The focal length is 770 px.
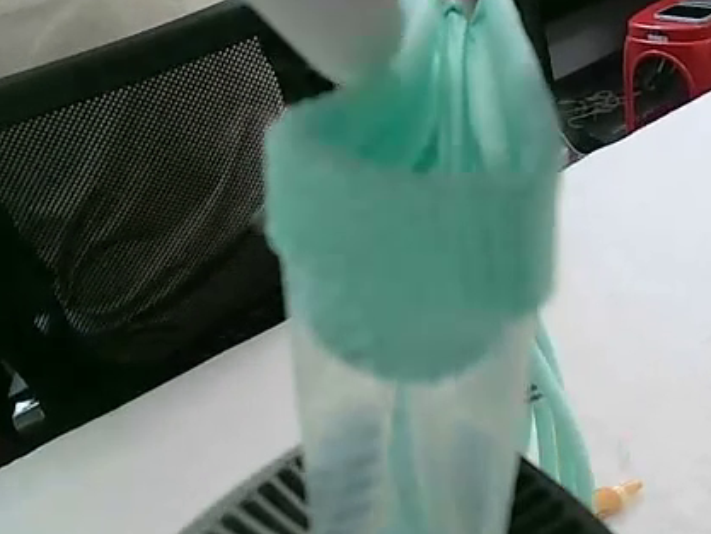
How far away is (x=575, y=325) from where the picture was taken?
0.472 meters

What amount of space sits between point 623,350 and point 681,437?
7.6 cm

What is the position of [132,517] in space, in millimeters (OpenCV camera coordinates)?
(-129, 146, 460)

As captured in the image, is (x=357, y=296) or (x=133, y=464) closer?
(x=357, y=296)

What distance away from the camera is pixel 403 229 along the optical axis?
78mm

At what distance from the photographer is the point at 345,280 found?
3.17 inches

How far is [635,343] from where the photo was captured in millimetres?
440

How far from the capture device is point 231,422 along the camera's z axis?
505 millimetres

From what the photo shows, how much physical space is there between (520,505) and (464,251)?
4.5cm

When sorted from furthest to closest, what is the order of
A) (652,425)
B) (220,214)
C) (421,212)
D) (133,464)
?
(220,214) → (133,464) → (652,425) → (421,212)

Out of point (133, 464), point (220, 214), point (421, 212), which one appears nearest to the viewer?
point (421, 212)

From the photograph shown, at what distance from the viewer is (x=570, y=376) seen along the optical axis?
1.427ft

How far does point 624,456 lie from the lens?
0.373 meters

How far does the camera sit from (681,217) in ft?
1.755

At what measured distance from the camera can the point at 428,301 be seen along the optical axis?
8.0 cm

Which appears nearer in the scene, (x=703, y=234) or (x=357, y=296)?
(x=357, y=296)

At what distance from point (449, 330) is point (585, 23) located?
2.492 m

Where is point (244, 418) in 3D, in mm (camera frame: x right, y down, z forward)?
(-71, 98, 504)

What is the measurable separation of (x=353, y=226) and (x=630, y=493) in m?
0.323

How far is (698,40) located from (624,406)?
66.15 inches

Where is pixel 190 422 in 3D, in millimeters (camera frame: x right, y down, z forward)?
(-109, 103, 520)

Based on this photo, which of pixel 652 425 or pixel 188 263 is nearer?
pixel 652 425

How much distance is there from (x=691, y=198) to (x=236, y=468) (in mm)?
371
